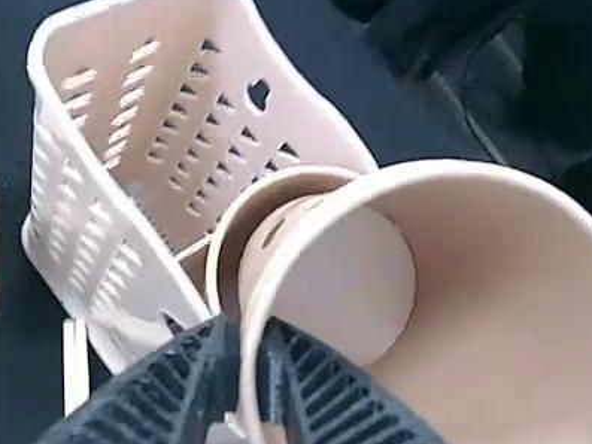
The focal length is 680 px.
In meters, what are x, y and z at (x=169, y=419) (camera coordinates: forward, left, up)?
(0.100, 0.019, -0.029)

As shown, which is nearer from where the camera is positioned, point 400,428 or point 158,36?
point 400,428

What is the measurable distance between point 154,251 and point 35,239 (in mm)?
109

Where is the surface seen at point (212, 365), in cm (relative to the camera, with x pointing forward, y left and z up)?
(11.5, 1.4, -2.4)

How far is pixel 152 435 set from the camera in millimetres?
96

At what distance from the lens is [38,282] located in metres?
0.31

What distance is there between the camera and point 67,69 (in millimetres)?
212

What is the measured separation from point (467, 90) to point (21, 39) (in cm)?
93.7

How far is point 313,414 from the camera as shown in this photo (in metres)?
0.10

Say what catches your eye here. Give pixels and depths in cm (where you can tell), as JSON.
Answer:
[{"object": "beige slotted basket", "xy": [121, 158], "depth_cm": 29.8}, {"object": "paper cup", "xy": [464, 322]}]

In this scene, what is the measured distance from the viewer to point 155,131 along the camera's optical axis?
0.29 meters

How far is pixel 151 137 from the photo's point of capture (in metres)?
0.30

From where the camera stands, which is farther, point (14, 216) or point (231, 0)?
point (14, 216)

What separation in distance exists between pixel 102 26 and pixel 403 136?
23.7cm

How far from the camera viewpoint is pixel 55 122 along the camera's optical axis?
186 millimetres

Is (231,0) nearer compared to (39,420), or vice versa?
(231,0)

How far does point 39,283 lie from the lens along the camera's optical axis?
306 mm

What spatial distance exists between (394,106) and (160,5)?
22.0cm
